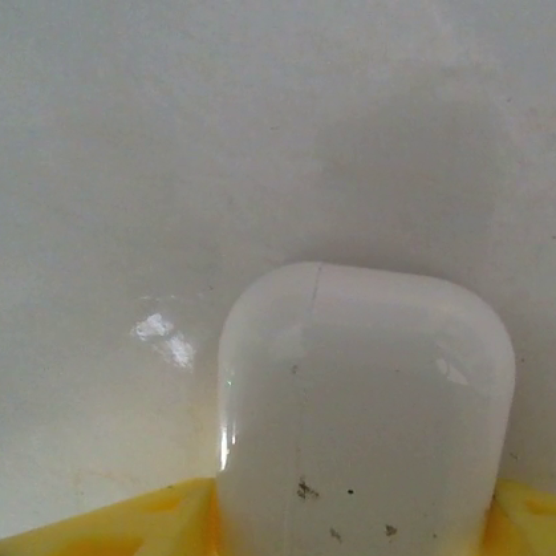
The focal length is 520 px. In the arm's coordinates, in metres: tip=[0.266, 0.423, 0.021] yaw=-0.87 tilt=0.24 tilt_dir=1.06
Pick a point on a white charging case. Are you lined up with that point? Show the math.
White charging case: pixel (364, 438)
Where the gripper would land: (351, 504)
Gap right in the image: about 0.003 m
Gap up in the image: about 0.021 m
Image right, in the arm's axes = (cos(yaw), sin(yaw)) = (cos(-0.87), sin(-0.87)) = (0.645, -0.764)
Image up, in the arm's axes = (-sin(yaw), cos(yaw)) = (0.764, 0.645)
Move = gap right * image right + gap up * image up = 0.003 * (0.645, -0.764) + 0.021 * (0.764, 0.645) = (0.018, 0.011) m
Target = tip + move = (0.266, 0.423) + (0.018, 0.011) = (0.284, 0.434) m
Distance to move = sqrt(0.018^2 + 0.011^2) = 0.021 m
Lined up (within 0.02 m)? 0.021 >= 0.02, so no
